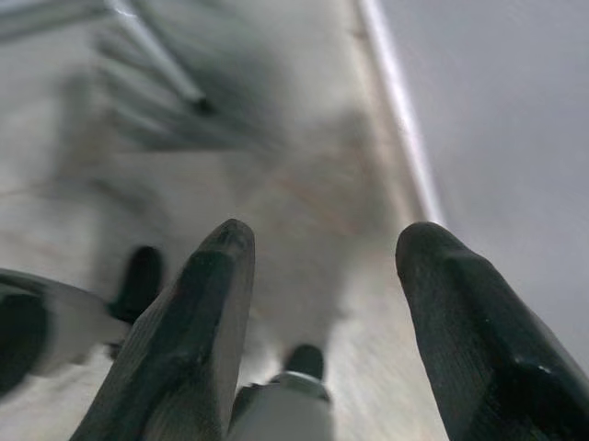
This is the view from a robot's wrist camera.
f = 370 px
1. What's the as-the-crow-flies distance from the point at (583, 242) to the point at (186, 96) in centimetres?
68.2 cm.
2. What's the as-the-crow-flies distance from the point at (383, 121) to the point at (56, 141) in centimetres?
65.4 cm.
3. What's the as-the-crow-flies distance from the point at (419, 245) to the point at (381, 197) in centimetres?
57.3 cm.
